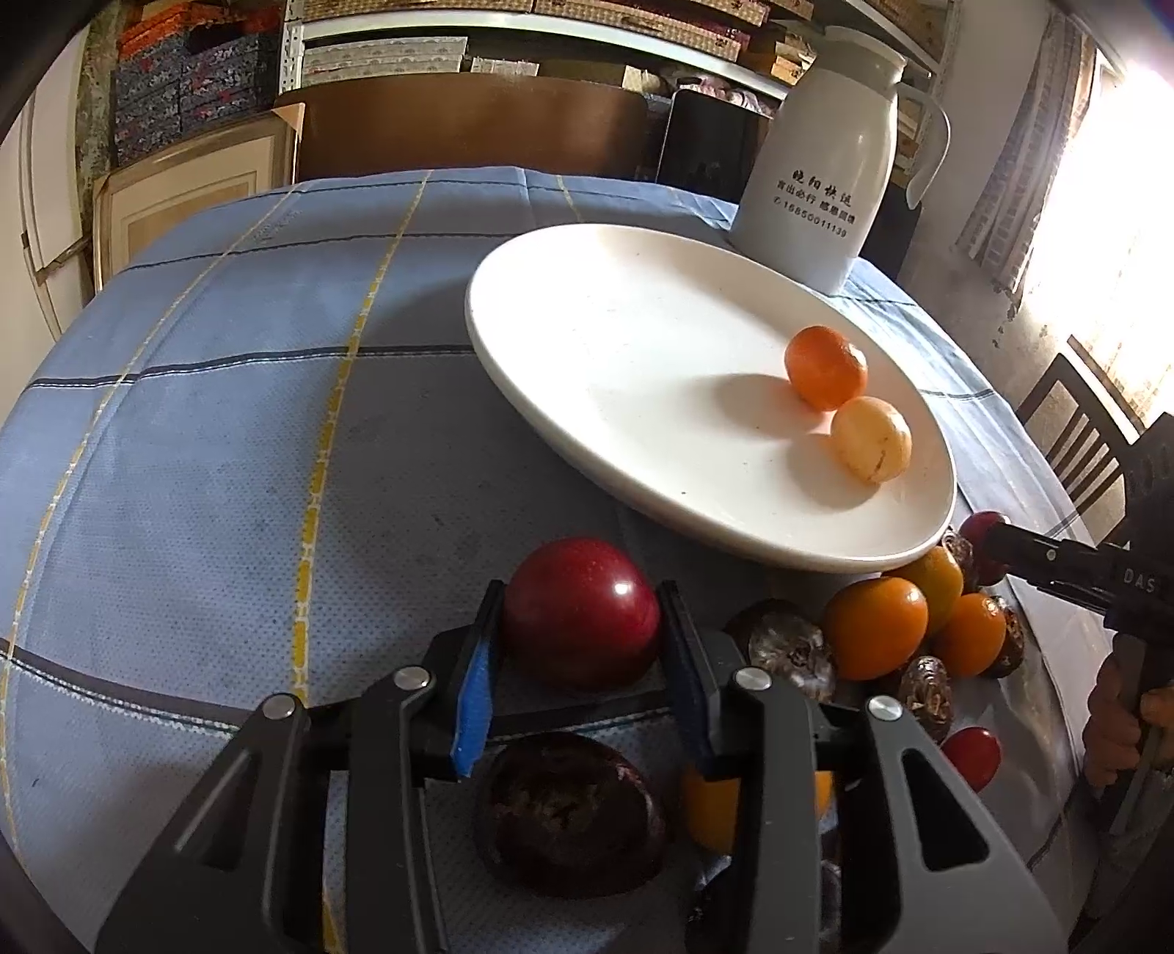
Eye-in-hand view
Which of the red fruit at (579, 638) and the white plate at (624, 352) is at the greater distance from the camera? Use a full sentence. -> In terms of distance to the camera, between the red fruit at (579, 638) and the white plate at (624, 352) the larger belongs to the white plate.
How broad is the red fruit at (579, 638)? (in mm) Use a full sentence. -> Edge to edge, the red fruit at (579, 638) spans 37 mm.
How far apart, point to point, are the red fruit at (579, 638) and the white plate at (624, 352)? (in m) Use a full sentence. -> A straight line from the red fruit at (579, 638) to the white plate at (624, 352) would be 0.155 m long.
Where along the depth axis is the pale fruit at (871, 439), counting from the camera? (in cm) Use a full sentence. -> The distance from the camera to the pale fruit at (871, 439) is 17.2 cm.
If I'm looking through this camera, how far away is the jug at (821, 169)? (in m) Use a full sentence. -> The range from the camera to the jug at (821, 169) is 0.297 m.
